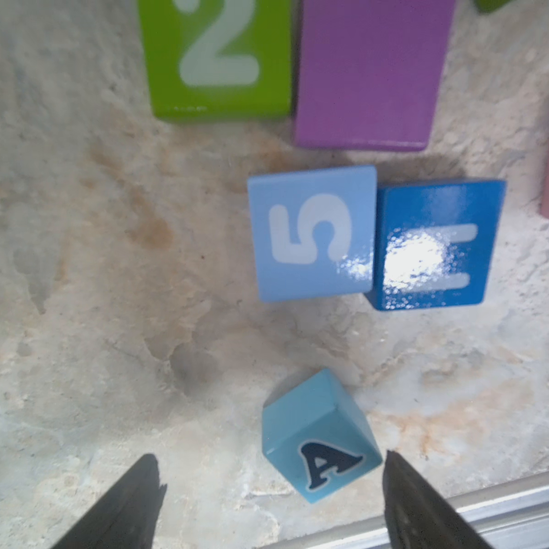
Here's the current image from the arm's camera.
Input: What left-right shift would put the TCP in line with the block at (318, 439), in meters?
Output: right 0.013
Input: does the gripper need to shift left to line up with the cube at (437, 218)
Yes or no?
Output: No.
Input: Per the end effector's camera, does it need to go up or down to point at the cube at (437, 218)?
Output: up
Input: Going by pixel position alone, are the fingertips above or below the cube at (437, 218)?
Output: Below.
